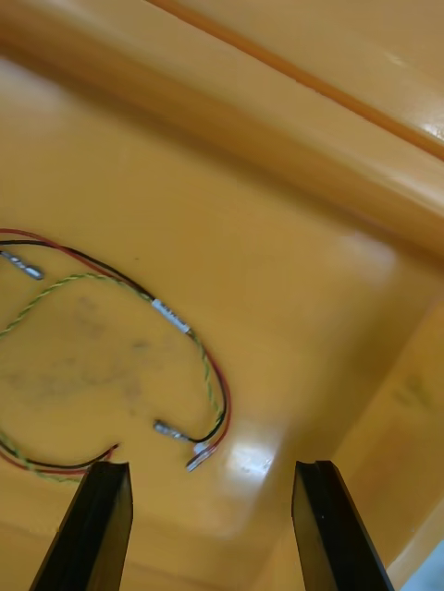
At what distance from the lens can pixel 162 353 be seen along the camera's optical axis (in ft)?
0.666

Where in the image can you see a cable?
(171,314)

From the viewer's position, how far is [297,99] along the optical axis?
0.351 feet

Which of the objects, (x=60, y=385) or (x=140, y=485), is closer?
(x=60, y=385)

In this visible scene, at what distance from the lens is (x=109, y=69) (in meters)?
0.124

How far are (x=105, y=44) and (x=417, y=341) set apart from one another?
20.5cm

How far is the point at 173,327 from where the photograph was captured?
0.198 m

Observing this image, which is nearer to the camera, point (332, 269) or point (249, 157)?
point (249, 157)

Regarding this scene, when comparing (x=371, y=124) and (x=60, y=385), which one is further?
(x=60, y=385)

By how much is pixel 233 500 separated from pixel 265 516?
26 millimetres

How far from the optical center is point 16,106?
0.162 metres

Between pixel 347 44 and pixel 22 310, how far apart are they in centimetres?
18.3

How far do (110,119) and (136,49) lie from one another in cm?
7.0

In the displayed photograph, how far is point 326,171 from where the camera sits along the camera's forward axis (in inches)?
5.15

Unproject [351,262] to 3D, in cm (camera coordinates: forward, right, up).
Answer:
(19.2, 7.3, 1.7)

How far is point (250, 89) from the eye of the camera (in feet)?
0.346

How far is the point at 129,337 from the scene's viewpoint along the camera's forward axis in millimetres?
199

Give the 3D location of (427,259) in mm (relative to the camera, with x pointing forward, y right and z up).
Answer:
(194, 114, 19)
